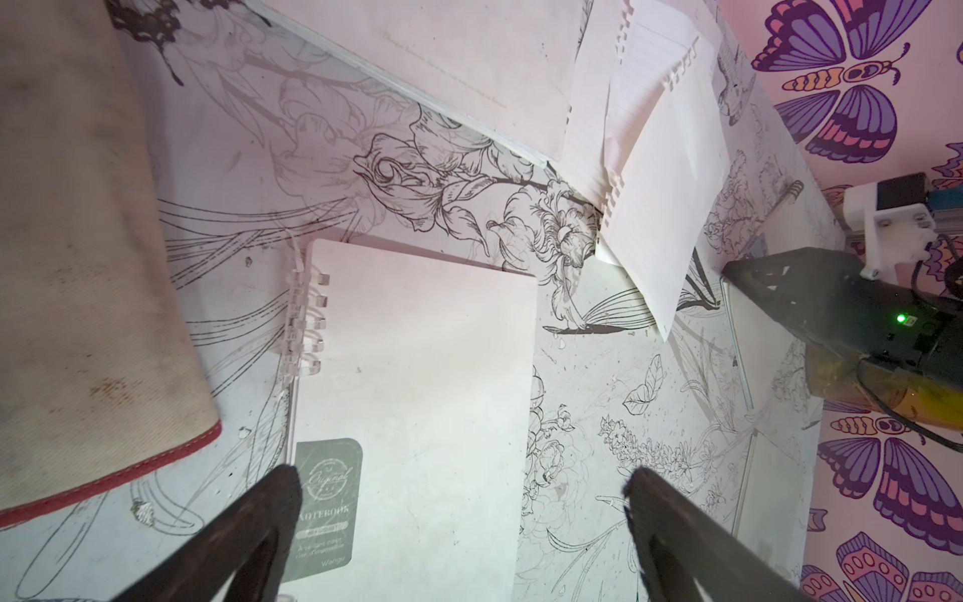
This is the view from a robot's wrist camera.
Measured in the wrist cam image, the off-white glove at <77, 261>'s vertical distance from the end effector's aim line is five centimetres up.
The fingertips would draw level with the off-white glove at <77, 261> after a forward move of four centimetres.
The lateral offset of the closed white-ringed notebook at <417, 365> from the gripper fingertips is three centimetres left.
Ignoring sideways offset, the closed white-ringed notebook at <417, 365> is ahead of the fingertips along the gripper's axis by nine centimetres.
